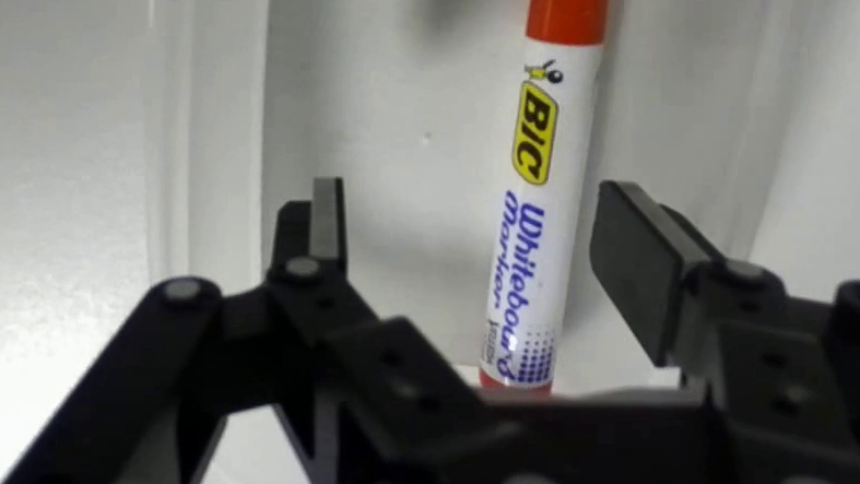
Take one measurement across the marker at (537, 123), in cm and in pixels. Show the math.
True span ≈ 1.9 cm
Edge pixels: (507, 119), (590, 131)
Span in the image = sqrt((590 - 507)^2 + (131 - 119)^2) = 84 px
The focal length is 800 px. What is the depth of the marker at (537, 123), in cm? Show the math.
Depth = focal length * true span / span in the image = 800 * 1.9 / 84 = 18.1 cm
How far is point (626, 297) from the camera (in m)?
0.156
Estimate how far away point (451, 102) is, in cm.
19.9
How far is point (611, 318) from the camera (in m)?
0.219
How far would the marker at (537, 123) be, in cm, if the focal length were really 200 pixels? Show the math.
Depth = focal length * true span / span in the image = 200 * 1.9 / 84 = 4.5 cm
